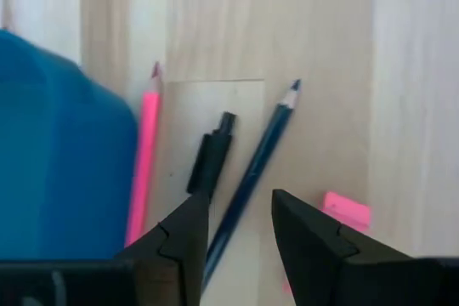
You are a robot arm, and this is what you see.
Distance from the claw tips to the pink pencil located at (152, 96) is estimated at 69 millimetres.
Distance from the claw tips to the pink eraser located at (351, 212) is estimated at 54 millimetres.
